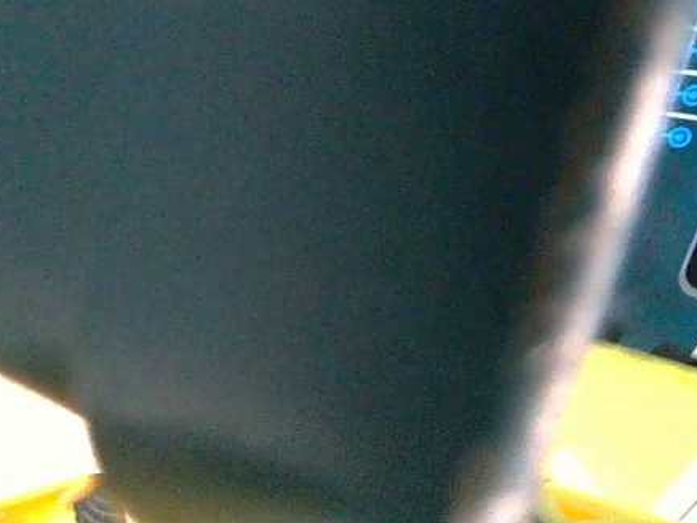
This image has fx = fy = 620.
I need to know: is the surface at 614,490 over 0.08 meters from the camera? True or false?
true
I need to know: is the surface at 64,464 over 0.052 meters from the camera? True or false?
true
I need to know: is the surface at 669,397 over 0.3 meters from the camera? True or false?
false
I need to know: is the surface at 59,432 over 0.05 meters from the camera? True or false?
true
I need to know: is the surface at 677,335 over 0.98 meters from the camera? True or false?
false
